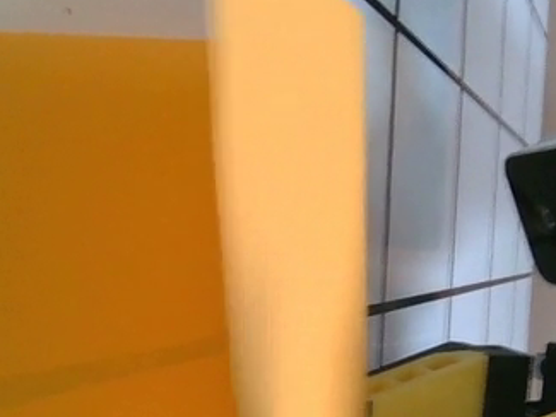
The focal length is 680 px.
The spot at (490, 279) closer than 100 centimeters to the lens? Yes.
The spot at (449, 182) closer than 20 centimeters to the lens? No.
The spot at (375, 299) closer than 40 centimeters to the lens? Yes.
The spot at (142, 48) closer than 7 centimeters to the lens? No.
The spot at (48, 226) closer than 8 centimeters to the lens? No.
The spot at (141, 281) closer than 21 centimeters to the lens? Yes.
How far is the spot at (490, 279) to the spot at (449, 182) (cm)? 12.7 centimeters.
